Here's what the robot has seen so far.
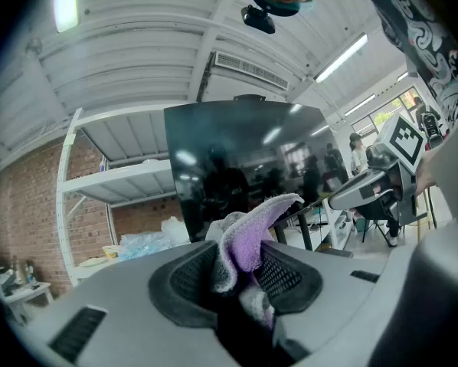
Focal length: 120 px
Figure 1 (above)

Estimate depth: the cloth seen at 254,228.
0.094 m
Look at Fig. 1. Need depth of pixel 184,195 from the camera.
0.443 m
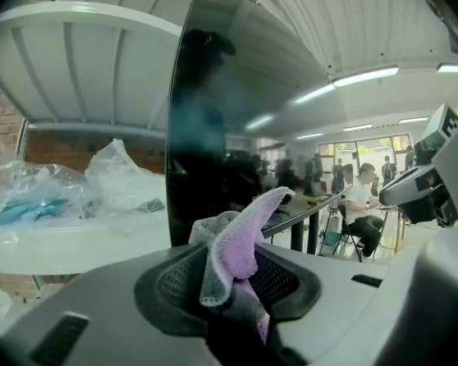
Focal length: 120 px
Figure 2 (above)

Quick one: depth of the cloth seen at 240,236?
0.082 m
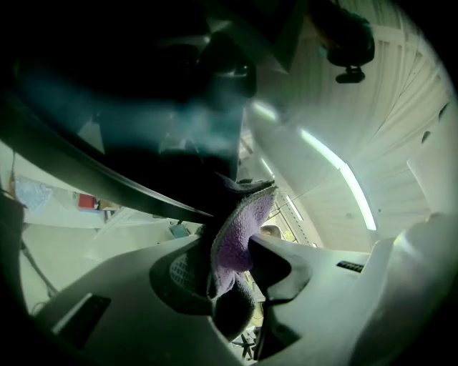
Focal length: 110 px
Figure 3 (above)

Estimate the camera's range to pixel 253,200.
0.091 m
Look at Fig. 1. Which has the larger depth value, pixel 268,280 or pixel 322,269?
pixel 268,280
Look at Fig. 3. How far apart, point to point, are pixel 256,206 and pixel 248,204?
0.010 m
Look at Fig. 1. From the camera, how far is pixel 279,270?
0.071 m
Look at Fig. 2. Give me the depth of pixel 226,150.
0.124 m
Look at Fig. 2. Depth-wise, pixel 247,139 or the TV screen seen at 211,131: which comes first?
the TV screen seen at 211,131
